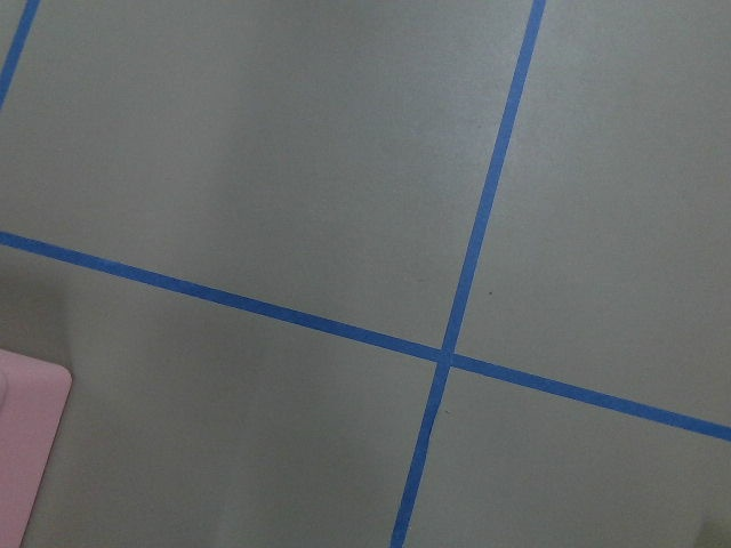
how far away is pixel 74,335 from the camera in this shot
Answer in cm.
around 40 cm
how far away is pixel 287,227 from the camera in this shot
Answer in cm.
around 41 cm
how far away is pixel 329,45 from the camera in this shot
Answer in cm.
around 42 cm
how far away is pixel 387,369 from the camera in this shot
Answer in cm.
around 39 cm
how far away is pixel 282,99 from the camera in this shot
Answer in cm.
around 42 cm
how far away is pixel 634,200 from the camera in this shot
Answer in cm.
around 41 cm
